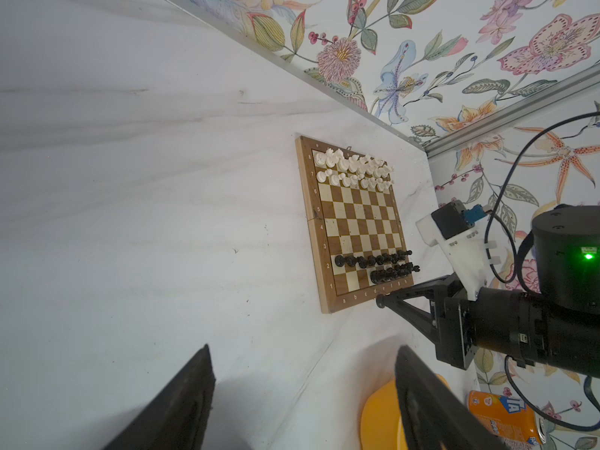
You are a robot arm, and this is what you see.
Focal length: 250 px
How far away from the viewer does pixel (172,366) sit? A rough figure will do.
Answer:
I'd estimate 22 cm.
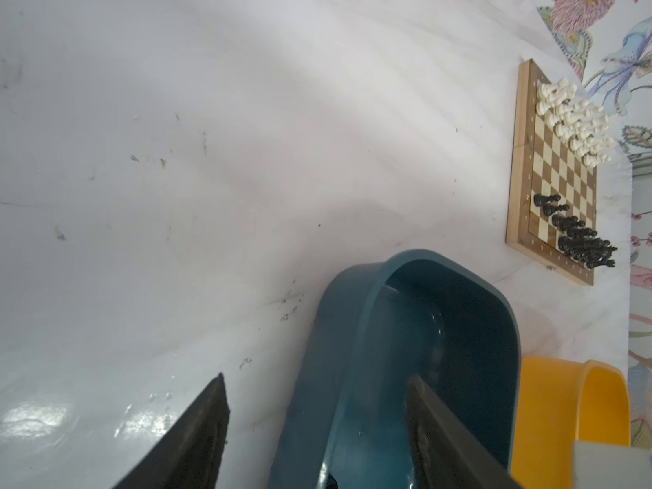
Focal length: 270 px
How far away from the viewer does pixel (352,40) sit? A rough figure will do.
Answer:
I'd estimate 23 cm.
